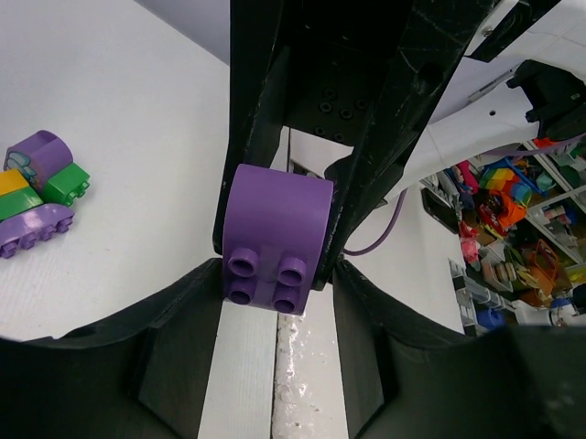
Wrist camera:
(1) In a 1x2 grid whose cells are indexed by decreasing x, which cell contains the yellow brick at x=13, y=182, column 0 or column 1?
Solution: column 1
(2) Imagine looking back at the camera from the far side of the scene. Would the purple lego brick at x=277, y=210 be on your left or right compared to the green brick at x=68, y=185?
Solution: left
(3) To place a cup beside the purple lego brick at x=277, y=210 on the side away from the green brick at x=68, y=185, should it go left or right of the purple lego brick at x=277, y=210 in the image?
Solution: right
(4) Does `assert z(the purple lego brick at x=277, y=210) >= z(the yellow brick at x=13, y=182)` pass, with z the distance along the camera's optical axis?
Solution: no
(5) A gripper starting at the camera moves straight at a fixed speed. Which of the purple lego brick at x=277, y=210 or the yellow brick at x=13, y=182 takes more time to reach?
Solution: the yellow brick
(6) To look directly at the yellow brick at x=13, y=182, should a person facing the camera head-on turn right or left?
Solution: right
